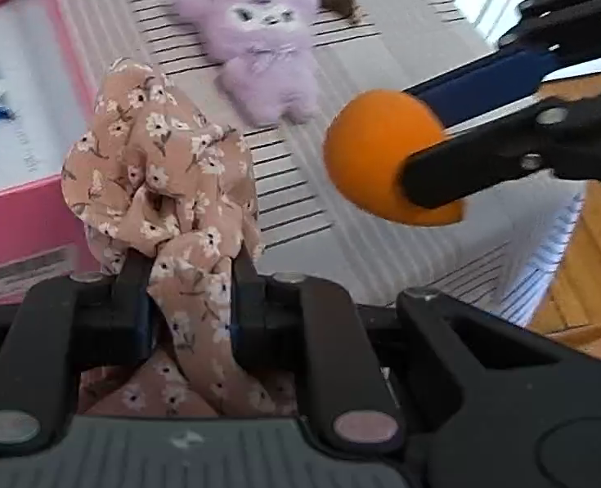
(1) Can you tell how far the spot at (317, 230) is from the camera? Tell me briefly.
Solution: 36.1 centimeters, roughly.
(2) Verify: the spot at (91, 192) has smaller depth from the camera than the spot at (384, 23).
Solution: yes
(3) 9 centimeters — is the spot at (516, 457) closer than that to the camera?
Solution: yes
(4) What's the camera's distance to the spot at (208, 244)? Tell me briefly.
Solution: Maybe 12.4 centimeters.
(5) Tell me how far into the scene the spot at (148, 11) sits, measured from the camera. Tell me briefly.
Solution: 40.6 centimeters.
